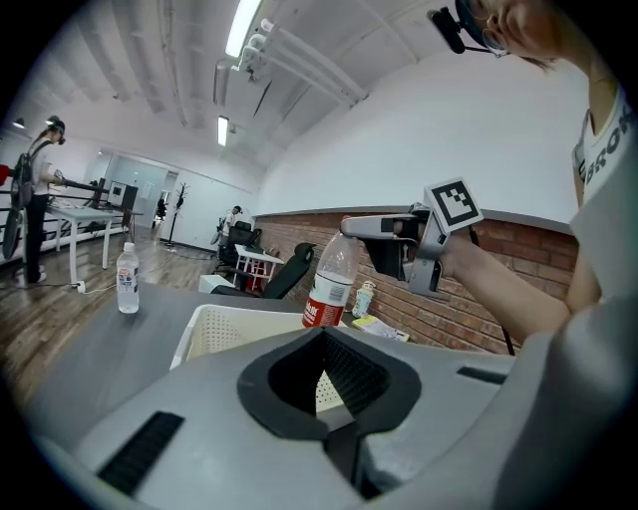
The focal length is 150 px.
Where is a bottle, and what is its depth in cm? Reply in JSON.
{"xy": [337, 268], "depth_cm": 21.7}
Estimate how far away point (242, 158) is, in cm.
393.2
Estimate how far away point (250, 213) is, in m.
4.46
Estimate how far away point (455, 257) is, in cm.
16.5
